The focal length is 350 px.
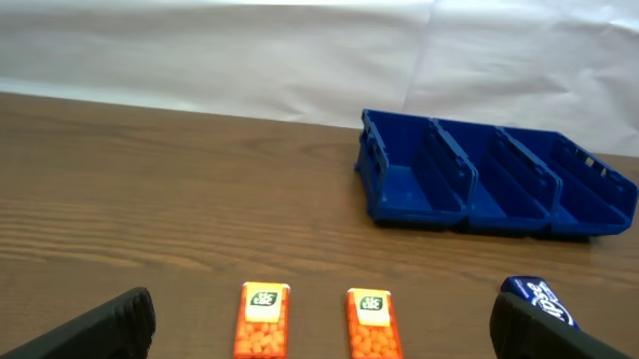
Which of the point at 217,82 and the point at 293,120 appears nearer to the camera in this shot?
the point at 217,82

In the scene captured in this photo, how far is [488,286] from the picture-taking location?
341mm

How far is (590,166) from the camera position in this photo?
44.6 cm

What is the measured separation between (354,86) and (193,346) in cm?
45.4

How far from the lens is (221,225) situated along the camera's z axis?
36.3 cm

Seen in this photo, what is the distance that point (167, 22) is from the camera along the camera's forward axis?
51.2 cm

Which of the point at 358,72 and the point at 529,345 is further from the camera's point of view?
the point at 358,72

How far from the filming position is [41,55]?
0.526 metres

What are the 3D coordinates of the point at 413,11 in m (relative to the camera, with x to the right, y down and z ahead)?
(0.139, -0.248, 0.518)

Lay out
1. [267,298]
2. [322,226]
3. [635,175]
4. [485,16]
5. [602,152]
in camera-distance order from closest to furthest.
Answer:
[267,298]
[322,226]
[485,16]
[635,175]
[602,152]

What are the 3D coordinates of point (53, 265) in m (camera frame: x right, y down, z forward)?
(-0.226, 0.073, 0.290)

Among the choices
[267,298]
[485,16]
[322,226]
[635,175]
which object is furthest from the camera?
[635,175]

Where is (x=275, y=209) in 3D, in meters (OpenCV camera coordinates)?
(-0.050, 0.034, 0.397)

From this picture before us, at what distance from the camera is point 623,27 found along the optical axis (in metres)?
0.560

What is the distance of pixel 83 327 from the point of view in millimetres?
74

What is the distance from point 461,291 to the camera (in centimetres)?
32.9

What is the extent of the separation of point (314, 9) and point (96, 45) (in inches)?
13.13

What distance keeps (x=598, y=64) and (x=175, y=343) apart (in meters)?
0.735

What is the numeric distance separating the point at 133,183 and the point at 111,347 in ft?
1.187

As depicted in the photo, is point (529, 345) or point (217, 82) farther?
point (217, 82)

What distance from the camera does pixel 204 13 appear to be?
508 mm

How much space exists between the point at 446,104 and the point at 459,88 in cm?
3.1

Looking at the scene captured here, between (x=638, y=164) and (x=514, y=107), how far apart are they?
0.288 meters
